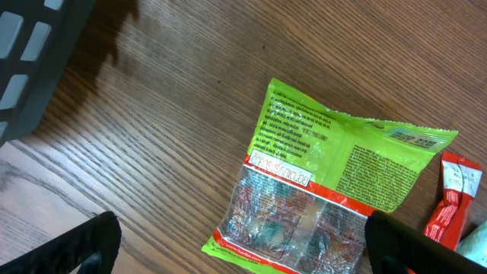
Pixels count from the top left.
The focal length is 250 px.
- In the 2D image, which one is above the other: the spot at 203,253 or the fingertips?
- The fingertips appear above the spot at 203,253 in the 2D image.
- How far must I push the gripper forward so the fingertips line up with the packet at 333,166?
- 0.088 m more.
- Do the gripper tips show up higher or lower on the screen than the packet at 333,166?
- The gripper tips are lower in the image.
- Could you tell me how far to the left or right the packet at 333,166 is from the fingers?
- Probably 0.068 m to the right.
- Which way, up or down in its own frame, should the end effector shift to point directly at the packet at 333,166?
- Shift down.
